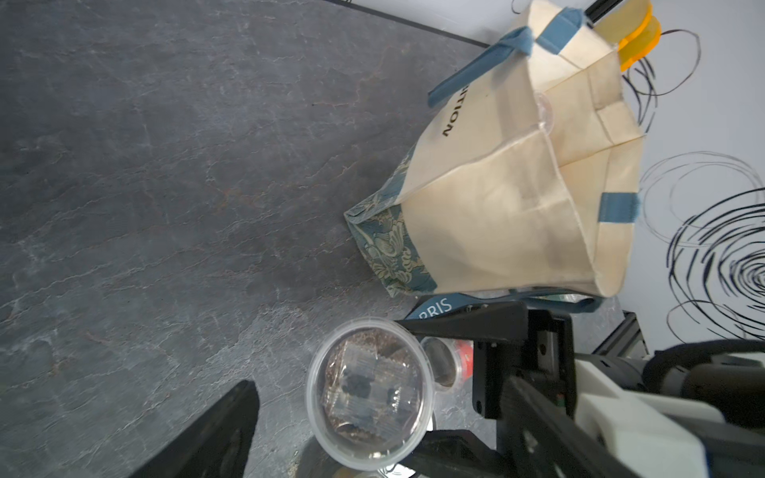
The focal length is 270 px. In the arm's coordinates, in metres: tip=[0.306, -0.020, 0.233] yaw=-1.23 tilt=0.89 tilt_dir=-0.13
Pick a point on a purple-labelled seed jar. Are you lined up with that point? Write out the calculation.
Purple-labelled seed jar: pixel (369, 394)
Going straight down, the gripper lands at: (329, 372)
Error right in the image ≈ 0.021 m
Error up in the image ≈ -0.011 m
Image right, in the arm's axes = (cos(yaw), sin(yaw)) = (cos(-1.23), sin(-1.23)) = (0.334, -0.942)
Image up, in the arm's axes = (-sin(yaw), cos(yaw)) = (0.942, 0.334)
Move = error right * image right + error up * image up = 0.021 * (0.334, -0.942) + (-0.011) * (0.942, 0.334) = (-0.003, -0.023) m
Target = tip + move = (0.306, -0.020) + (-0.003, -0.023) = (0.303, -0.043) m
Distance to move = sqrt((-0.003)^2 + (-0.023)^2) = 0.023 m
Lined up (within 0.02 m)? 0.023 >= 0.02, so no
